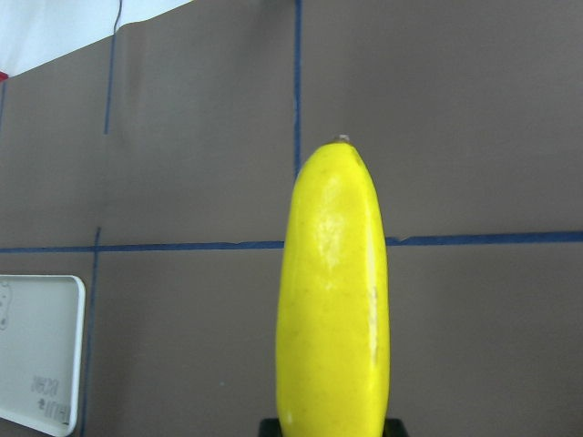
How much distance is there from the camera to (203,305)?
1.930 feet

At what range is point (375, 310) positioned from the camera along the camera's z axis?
123mm

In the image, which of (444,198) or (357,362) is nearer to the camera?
(357,362)

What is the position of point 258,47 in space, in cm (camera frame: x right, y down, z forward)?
(-4.9, -24.2, 60.1)

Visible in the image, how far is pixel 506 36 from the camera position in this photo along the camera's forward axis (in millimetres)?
432

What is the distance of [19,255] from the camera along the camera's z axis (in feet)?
2.79

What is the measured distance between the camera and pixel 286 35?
578mm

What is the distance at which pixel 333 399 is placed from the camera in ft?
0.38

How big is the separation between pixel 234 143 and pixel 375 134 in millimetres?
210

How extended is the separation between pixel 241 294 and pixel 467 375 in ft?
0.93

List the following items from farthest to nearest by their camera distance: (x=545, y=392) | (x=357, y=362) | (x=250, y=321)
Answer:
(x=250, y=321), (x=545, y=392), (x=357, y=362)

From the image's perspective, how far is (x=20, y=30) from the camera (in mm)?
1167

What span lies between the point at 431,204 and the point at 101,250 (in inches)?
21.67

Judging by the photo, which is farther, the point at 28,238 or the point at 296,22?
the point at 28,238

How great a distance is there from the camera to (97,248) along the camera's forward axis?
72.5cm

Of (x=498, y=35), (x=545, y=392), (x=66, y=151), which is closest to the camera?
(x=545, y=392)

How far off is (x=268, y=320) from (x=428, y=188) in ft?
0.83

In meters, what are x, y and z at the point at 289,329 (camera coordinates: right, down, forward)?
(-0.001, 0.034, 0.128)

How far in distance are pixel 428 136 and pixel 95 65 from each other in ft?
2.17

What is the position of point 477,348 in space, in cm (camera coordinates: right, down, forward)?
(17.9, 12.7, 40.6)

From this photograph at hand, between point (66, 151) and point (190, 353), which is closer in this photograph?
point (190, 353)

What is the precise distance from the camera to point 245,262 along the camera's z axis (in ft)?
1.84

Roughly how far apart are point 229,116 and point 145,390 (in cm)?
42.2
